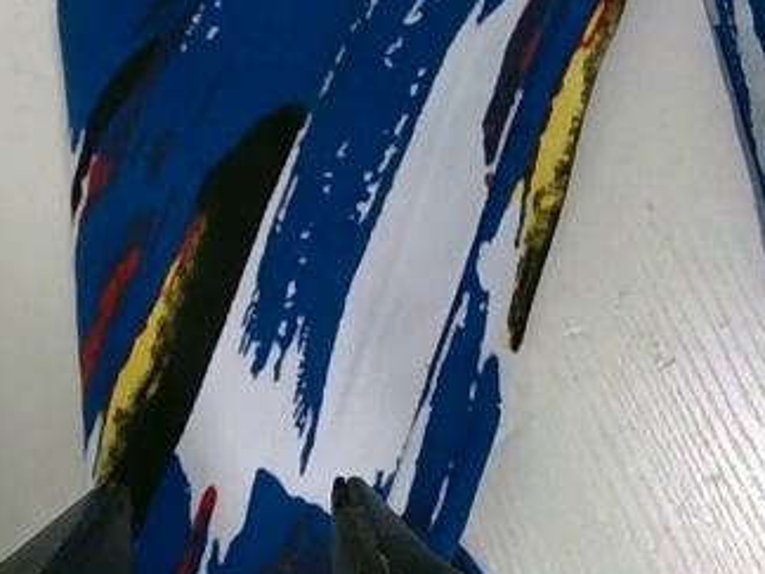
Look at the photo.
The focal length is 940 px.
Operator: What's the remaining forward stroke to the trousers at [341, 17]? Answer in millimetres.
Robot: 182 millimetres
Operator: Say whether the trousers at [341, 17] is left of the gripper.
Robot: Nope
